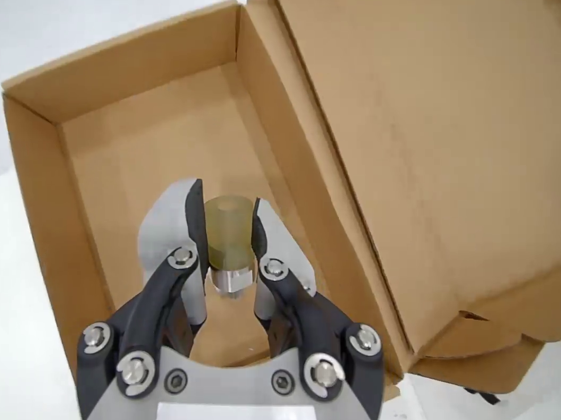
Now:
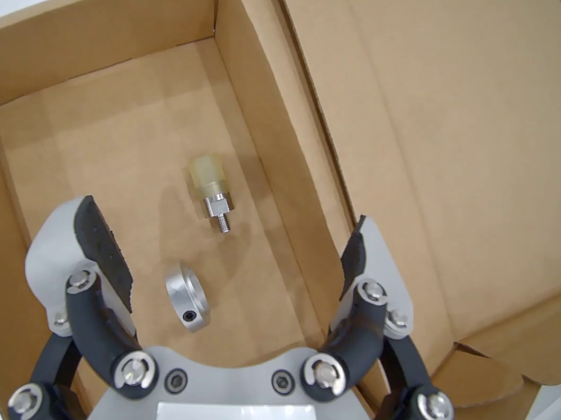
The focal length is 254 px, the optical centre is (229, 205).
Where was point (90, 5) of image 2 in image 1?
[142, 42]
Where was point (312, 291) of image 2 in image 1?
[326, 269]
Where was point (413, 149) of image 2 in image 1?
[408, 141]
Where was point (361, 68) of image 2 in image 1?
[357, 76]
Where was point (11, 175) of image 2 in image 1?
[76, 176]
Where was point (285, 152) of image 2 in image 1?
[296, 147]
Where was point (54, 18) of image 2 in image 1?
[115, 53]
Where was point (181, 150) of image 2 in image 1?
[210, 152]
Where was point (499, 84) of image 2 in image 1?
[486, 81]
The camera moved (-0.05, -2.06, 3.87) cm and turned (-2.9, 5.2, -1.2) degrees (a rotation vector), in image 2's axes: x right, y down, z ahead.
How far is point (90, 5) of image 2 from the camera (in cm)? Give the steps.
Match in image 1: (142, 42)
Lens distortion: too large to triangulate
Depth ≈ 14.9 cm
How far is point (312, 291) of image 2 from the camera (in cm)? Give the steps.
Match in image 1: (326, 269)
Lens distortion: small
With the camera's turn undone = (326, 269) rotated by (2.9, -5.2, 1.2) degrees = (298, 256)
Parallax in y = 256 - 291 = -35 px
Pixels from centre = 256 - 205 = 51 px
Depth = (focal length × move down - pixels from centre × move ahead) / parallax = (254 × (-2.06) - 51 × 3.87) / (-35) = (-523.24 - 197.37) / (-35) = -720.61 / (-35) = 20.6 cm
